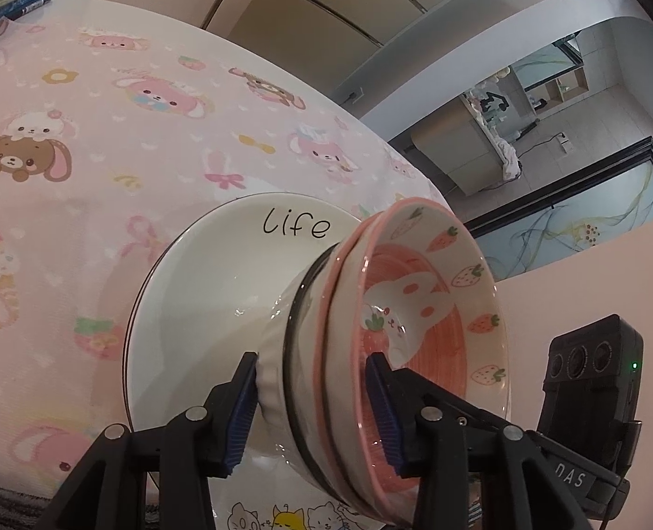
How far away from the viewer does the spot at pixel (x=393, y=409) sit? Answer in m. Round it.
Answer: ~0.08m
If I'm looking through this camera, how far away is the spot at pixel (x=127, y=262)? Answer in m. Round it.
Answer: ~0.13m
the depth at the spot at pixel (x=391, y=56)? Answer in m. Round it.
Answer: ~1.21m
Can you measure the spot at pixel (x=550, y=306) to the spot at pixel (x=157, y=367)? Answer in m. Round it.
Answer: ~0.75m
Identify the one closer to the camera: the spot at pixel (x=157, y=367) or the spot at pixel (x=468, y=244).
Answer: the spot at pixel (x=157, y=367)
